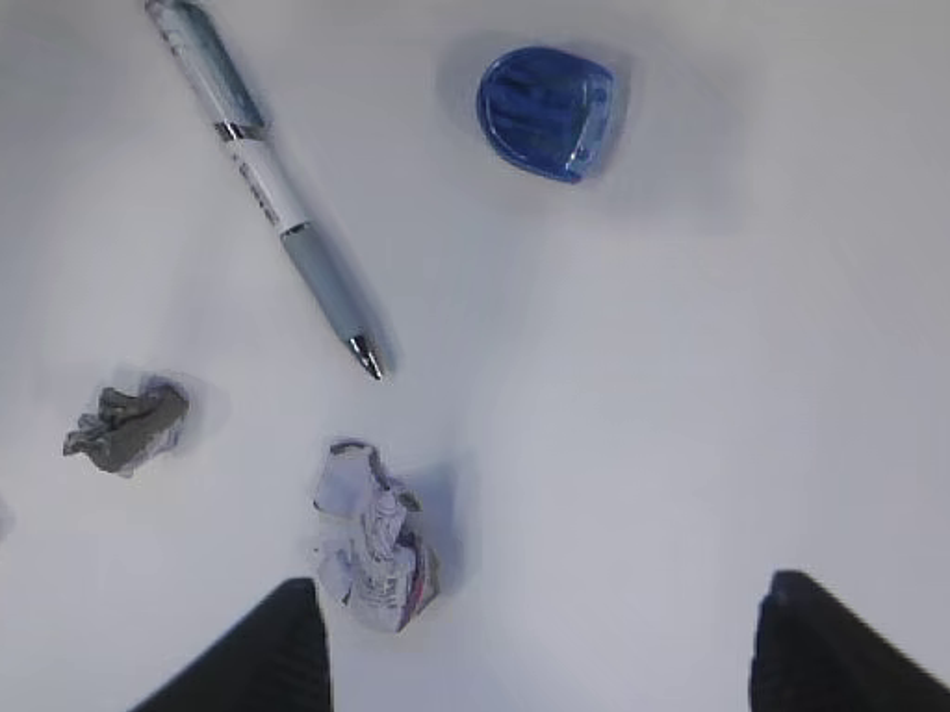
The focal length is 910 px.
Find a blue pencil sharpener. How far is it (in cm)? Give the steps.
Position in the image: (544, 101)
Edges: (480, 89), (608, 132)
Size in pixels = √((608 − 480)² + (132 − 89)²) = 135 px
Real size ≈ 4.2 cm
Distance from the camera = focal length × real size / size in pixels = 910 × 4.2 / 135 = 28.3 cm
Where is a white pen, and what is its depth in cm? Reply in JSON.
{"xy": [190, 32], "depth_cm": 29.0}
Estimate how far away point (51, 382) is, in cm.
31.4
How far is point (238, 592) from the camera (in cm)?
32.2
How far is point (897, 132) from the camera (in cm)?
29.6
